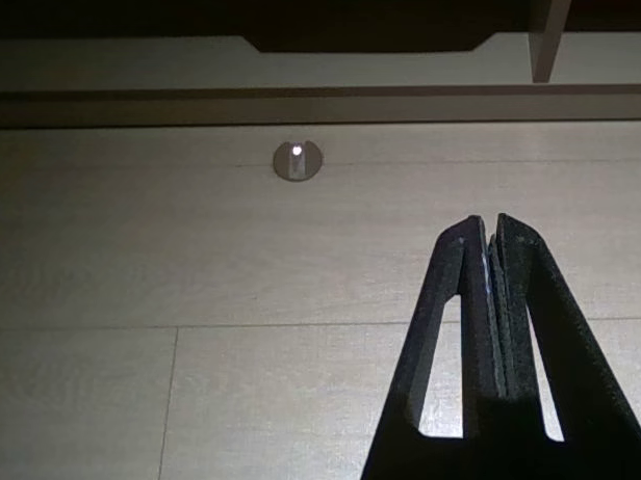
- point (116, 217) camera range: 32 inches
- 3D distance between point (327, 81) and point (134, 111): 9 inches
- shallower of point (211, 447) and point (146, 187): point (211, 447)
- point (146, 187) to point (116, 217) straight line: 2 inches
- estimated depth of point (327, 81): 30 inches
